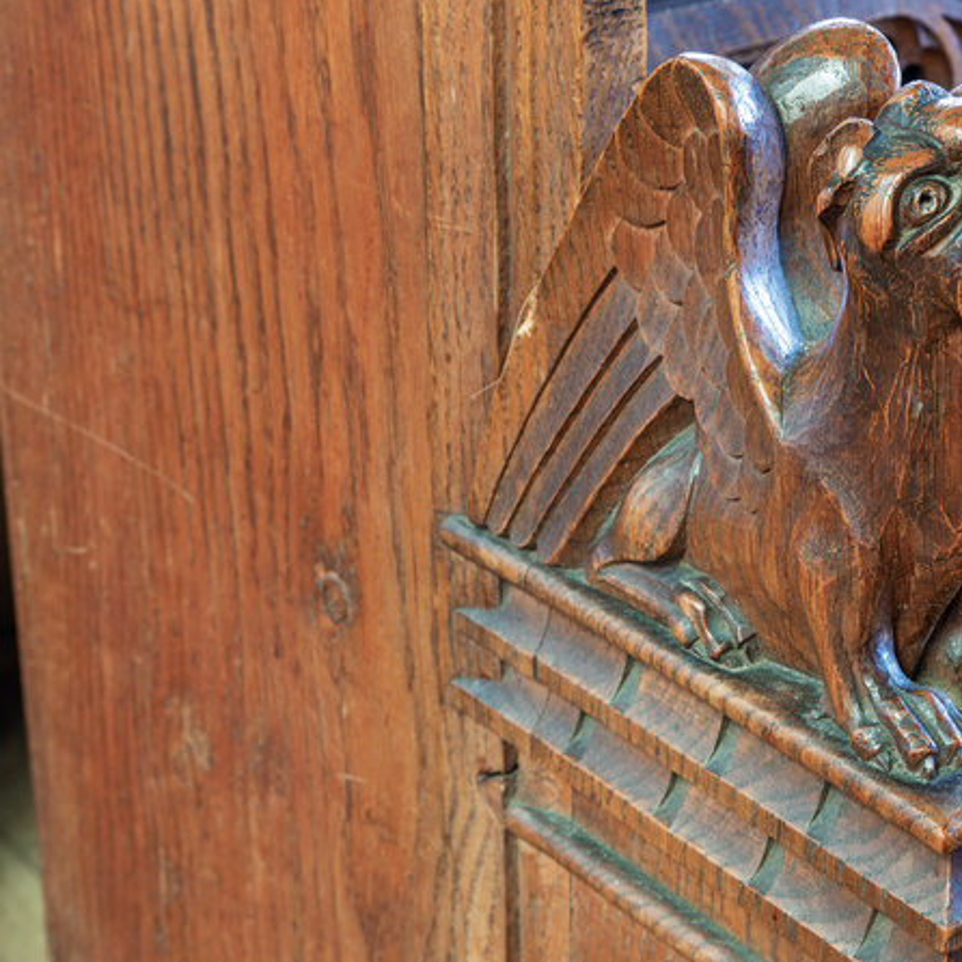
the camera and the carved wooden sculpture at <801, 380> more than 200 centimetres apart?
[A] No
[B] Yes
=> A
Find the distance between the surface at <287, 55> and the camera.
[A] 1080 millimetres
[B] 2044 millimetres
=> A
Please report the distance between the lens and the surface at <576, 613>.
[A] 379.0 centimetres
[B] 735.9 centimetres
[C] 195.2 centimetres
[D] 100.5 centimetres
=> D
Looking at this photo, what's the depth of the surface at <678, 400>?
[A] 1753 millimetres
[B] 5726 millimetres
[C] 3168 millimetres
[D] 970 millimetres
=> D
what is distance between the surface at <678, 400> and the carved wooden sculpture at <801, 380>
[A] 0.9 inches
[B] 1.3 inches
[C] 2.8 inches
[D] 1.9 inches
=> C
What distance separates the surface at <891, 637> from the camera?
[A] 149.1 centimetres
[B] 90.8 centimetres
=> B
